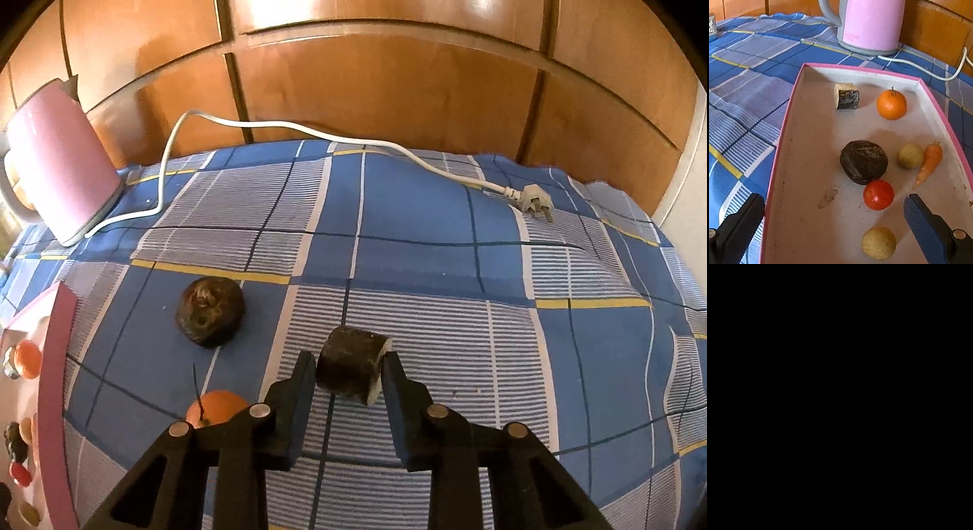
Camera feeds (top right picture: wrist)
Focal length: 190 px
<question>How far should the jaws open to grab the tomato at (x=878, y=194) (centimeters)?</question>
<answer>Probably around 2.5 centimeters.</answer>
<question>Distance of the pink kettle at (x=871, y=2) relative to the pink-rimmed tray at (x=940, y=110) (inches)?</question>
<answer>9.7 inches or so.</answer>
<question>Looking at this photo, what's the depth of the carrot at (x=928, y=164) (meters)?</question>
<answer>Its depth is about 0.171 meters.</answer>
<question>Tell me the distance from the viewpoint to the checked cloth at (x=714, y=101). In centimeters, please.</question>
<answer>Maybe 22.8 centimeters.</answer>
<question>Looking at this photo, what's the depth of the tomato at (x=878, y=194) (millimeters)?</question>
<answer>About 137 millimeters.</answer>
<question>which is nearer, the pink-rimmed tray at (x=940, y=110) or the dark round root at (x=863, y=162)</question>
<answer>The dark round root is in front.</answer>
